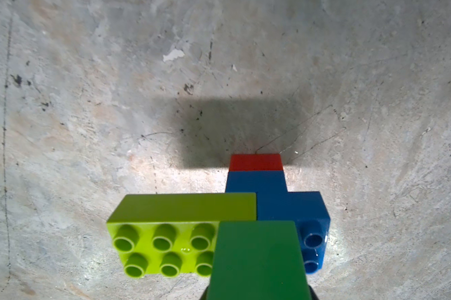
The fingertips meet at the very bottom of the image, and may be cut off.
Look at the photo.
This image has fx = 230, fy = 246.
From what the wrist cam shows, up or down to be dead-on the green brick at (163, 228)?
Up, in the camera frame.
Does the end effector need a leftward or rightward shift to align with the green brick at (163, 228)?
Left, I think.
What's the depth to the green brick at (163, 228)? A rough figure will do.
Around 4 in.
